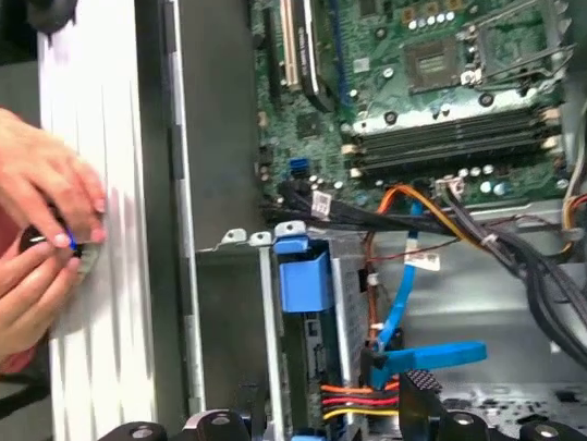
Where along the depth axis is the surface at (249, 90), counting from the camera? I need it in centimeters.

39

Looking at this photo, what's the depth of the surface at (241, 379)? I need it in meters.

0.31

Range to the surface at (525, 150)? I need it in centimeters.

31

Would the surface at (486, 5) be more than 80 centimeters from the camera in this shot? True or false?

false

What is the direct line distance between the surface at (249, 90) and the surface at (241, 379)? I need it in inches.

10

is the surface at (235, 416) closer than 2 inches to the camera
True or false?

false

